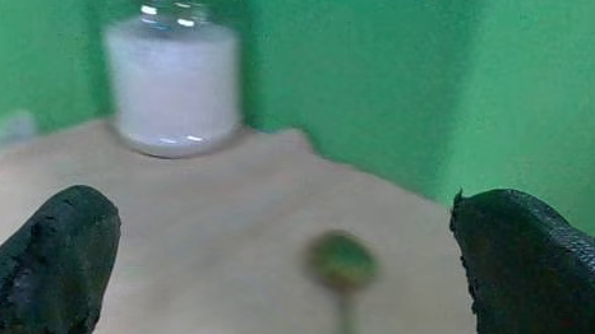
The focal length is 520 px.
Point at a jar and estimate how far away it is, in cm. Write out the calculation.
Pixel: (173, 59)
Endpoints: (105, 50), (238, 46)
Apparent size = sqrt((238 - 105)**2 + (50 - 46)**2) = 133 px
Physical size ~ 10.3 cm
Distance from the camera = focal length * physical size / apparent size = 520 * 10.3 / 133 = 40.3 cm
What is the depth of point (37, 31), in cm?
41.0
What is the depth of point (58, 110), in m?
0.444
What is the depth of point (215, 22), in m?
0.389
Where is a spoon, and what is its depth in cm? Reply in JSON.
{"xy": [341, 263], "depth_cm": 30.4}
